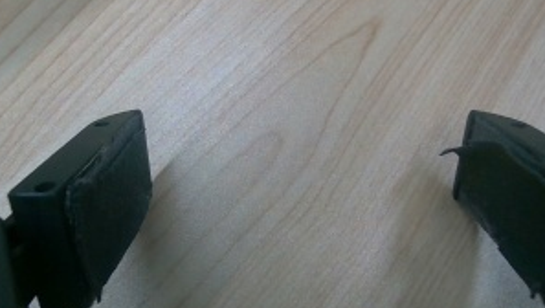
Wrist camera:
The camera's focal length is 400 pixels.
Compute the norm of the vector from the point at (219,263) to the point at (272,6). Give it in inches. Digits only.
3.2

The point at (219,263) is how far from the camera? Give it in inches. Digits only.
3.8

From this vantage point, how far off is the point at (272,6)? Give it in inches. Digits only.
5.0

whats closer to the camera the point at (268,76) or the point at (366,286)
point at (366,286)

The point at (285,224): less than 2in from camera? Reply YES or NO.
NO

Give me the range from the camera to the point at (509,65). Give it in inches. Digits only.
4.7

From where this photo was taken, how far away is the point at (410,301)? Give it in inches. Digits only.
3.6

